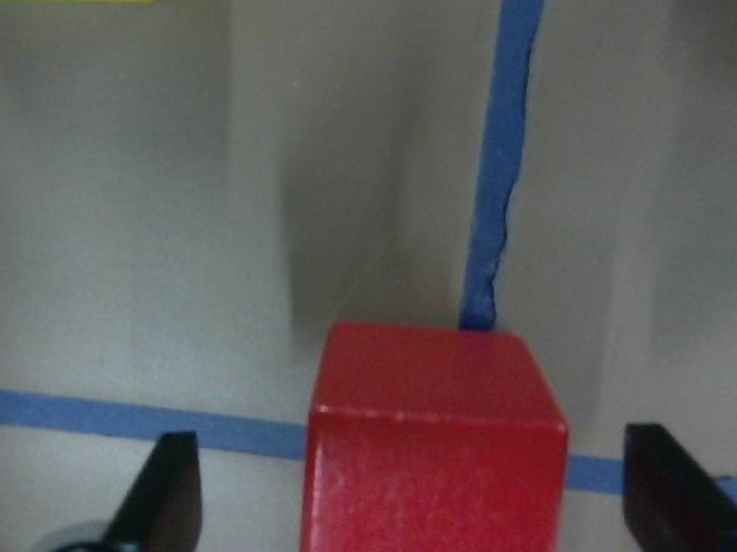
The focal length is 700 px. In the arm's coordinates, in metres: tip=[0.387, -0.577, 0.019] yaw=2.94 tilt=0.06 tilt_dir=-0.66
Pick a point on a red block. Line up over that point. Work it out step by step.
Red block: at (433, 441)
Spot straight below the gripper: (406, 442)
Offset right in the picture ≈ 0.004 m
Offset up in the picture ≈ 0.013 m
Picture right, in the arm's axes = (cos(yaw), sin(yaw)) = (cos(2.94), sin(2.94)) = (-0.980, 0.200)
Picture up, in the arm's axes = (-sin(yaw), cos(yaw)) = (-0.200, -0.980)
Move = offset right * picture right + offset up * picture up = 0.004 * (-0.980, 0.200) + 0.013 * (-0.200, -0.980) = (-0.007, -0.012) m
New position = tip + move = (0.387, -0.577) + (-0.007, -0.012) = (0.380, -0.589) m
Length of the move = sqrt((-0.007)^2 + (-0.012)^2) = 0.014 m
Lined up already (within 0.02 m)? 0.014 < 0.02, so yes
